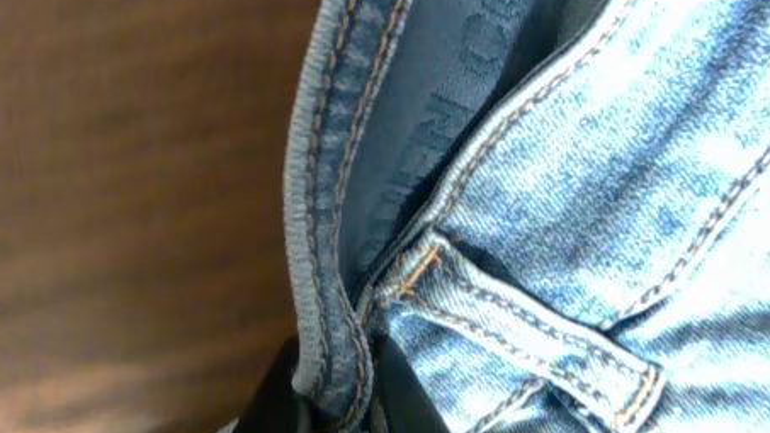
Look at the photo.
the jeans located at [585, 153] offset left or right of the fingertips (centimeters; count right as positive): 4
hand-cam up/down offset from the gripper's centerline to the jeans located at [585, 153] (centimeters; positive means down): -4
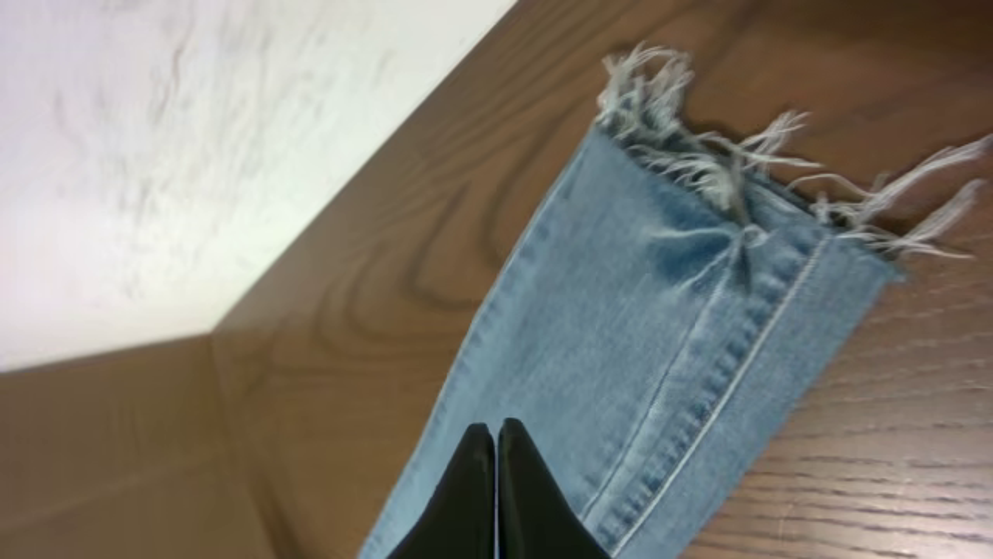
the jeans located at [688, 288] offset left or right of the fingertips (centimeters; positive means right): 8
